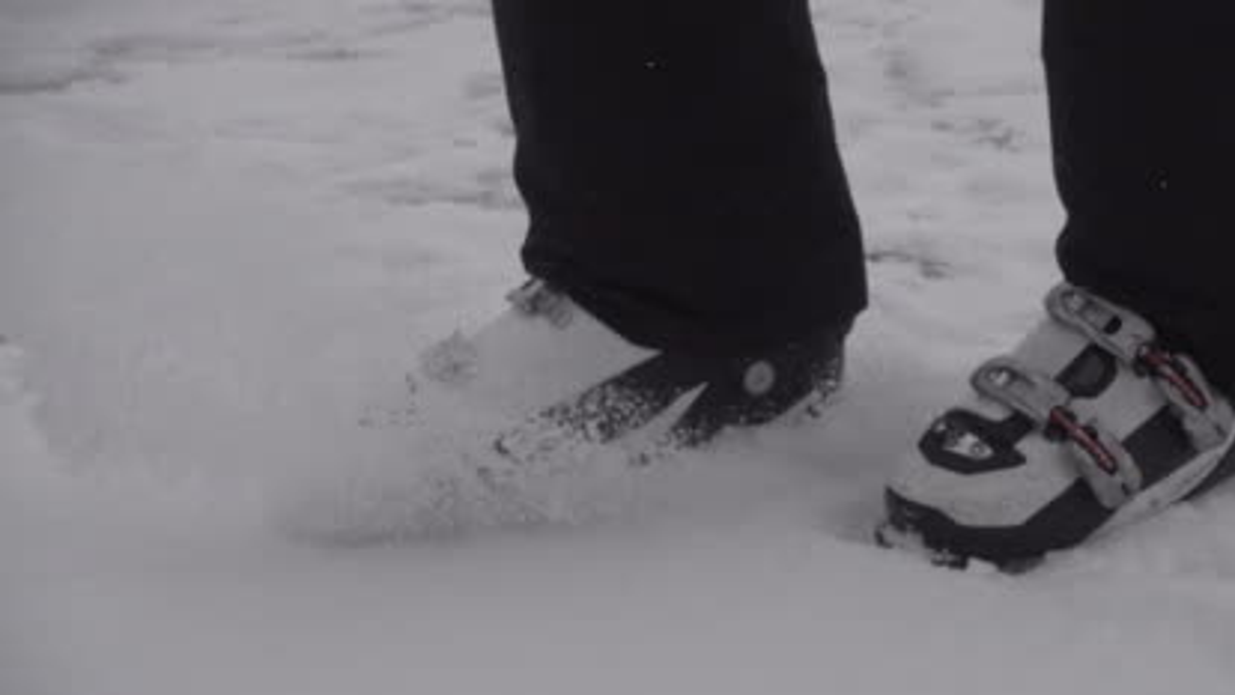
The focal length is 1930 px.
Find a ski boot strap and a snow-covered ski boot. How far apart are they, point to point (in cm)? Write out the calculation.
Ski boot strap: at (1146, 362), depth ≈ 113.8 cm
Snow-covered ski boot: at (1081, 439), depth ≈ 112.6 cm
Difference across the image ≈ 6.1 cm
Depth difference = 113.8 − 112.6 = 1.2 cm
Total distance = √(difference across the image² + depth difference²) = √(6.1² + 1.2²) = 6.2 cm
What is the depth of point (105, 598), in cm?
106.4
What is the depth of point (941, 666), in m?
1.013
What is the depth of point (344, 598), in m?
1.077
